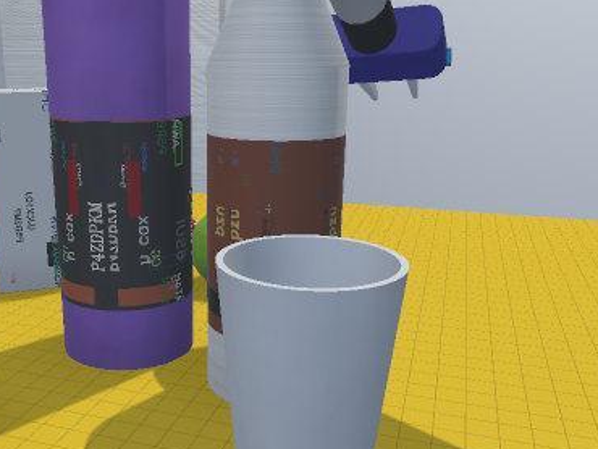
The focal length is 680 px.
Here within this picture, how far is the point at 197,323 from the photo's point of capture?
495 millimetres

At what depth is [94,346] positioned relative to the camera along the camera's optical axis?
41.3cm

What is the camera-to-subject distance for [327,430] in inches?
10.02

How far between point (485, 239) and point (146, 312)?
0.453 meters

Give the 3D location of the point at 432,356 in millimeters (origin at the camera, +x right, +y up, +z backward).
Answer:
(87, -87, -460)

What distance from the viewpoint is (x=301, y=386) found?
24.7 cm

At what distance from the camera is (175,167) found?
1.334 feet

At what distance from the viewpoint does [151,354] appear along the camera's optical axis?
42.0cm

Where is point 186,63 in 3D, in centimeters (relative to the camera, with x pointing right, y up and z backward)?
(-6.7, 9.6, -40.7)

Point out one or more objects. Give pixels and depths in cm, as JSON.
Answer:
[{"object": "bottle", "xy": [120, 126], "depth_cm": 38.0}, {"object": "cup", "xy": [307, 377], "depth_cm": 24.6}]

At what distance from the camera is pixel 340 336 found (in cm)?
24.2

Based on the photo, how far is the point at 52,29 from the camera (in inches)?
14.84
